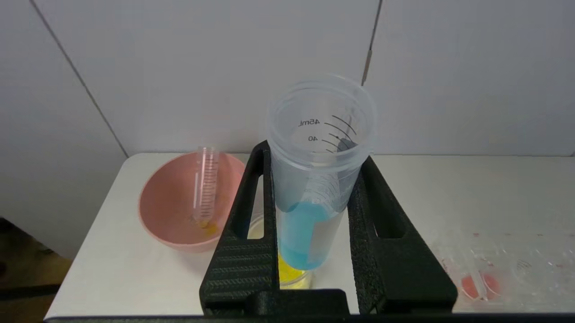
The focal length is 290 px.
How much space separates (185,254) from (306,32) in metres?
0.337

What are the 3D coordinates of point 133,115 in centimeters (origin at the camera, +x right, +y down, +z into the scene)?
(-23.8, -7.0, 45.4)

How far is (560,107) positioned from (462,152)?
144 millimetres

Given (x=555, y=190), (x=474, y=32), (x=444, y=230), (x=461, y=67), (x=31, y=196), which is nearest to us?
(x=474, y=32)

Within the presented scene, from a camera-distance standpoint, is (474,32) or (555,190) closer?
(474,32)

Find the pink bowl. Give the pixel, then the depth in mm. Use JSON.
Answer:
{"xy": [170, 215], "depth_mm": 412}

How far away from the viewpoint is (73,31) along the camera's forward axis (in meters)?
0.350

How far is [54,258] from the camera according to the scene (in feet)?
3.843

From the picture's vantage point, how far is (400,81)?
0.402m

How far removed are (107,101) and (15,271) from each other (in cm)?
119.8

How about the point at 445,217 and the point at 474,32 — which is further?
the point at 445,217

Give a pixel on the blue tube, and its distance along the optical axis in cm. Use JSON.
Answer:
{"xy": [309, 206], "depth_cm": 10.7}

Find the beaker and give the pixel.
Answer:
(289, 276)

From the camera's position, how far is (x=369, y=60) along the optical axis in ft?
1.240

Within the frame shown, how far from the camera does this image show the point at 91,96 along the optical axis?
0.428 meters

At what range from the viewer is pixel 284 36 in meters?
0.355

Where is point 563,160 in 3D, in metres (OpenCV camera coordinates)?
(0.489, 0.003, 0.504)

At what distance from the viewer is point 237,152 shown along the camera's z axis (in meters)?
0.521

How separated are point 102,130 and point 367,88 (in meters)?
0.430

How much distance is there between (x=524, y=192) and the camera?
46.3 centimetres
